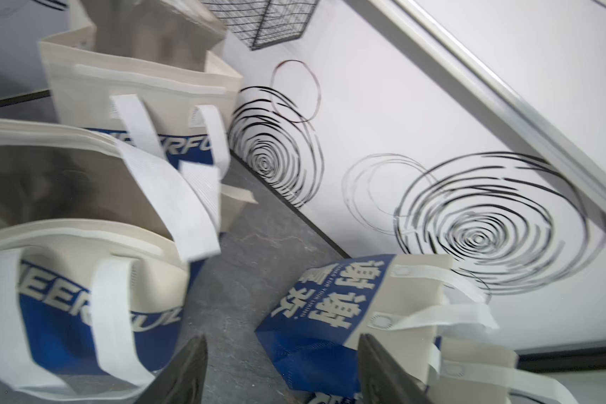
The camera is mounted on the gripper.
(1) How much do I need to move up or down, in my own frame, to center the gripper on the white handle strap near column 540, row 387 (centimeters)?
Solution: Down by 17.4 centimeters
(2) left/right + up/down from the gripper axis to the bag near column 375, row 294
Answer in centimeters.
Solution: Right by 12.7 centimeters; down by 15.6 centimeters
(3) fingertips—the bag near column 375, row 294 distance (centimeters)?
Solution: 27.2 centimeters
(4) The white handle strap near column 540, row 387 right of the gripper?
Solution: Yes
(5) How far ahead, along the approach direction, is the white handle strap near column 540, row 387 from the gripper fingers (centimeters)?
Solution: 8.3 centimeters
